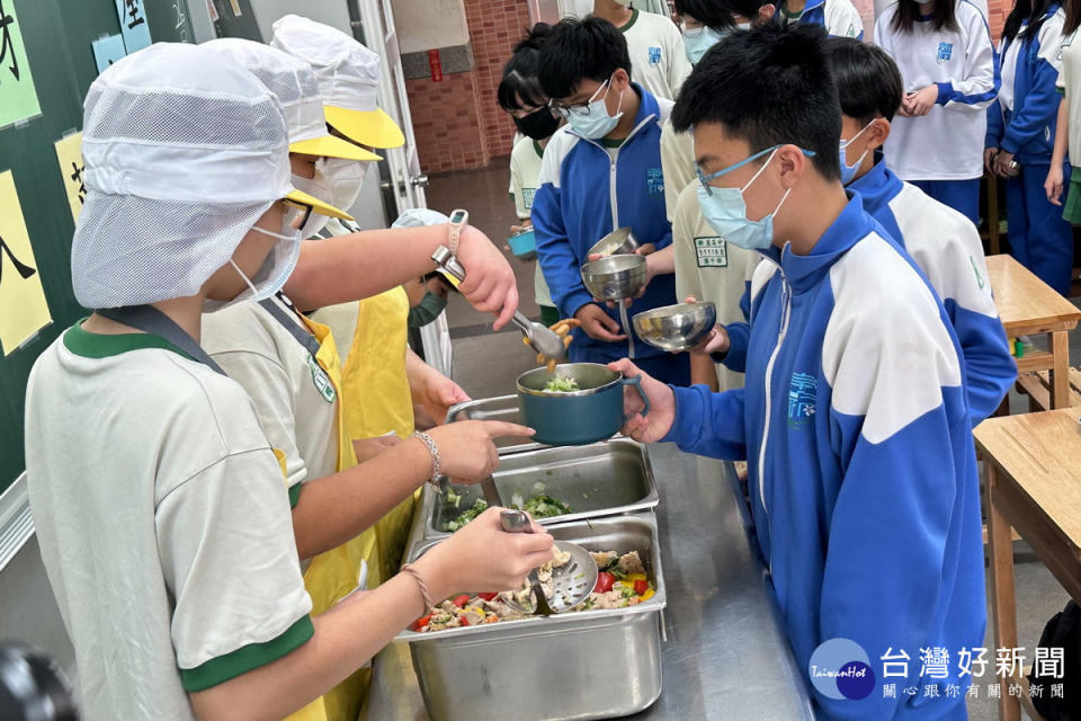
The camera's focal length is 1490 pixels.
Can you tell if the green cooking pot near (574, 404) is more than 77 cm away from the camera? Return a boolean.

true

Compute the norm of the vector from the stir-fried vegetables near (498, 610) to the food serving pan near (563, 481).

41 cm

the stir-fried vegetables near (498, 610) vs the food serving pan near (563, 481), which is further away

the food serving pan

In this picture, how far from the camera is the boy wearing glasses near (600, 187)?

286 cm

